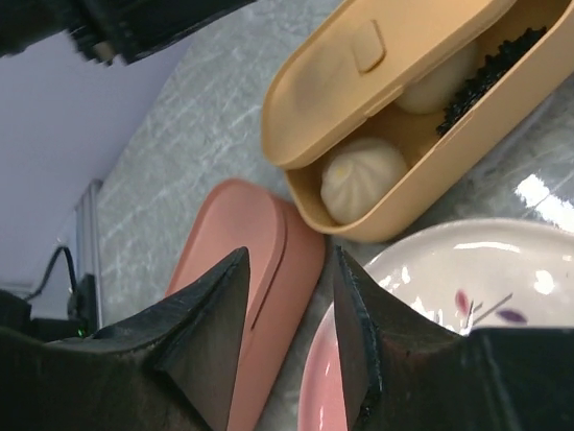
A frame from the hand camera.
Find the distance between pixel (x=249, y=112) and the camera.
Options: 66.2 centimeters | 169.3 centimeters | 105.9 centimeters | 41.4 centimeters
41.4 centimeters
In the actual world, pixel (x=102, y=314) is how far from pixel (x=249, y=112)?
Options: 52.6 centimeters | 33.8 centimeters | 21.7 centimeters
33.8 centimeters
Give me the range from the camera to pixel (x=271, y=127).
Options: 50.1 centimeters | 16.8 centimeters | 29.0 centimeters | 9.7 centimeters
29.0 centimeters
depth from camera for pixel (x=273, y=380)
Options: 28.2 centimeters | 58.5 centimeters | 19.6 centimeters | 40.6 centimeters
28.2 centimeters
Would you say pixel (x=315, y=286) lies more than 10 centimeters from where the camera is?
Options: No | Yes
Yes
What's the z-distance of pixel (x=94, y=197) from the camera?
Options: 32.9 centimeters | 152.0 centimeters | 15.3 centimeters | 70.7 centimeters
70.7 centimeters
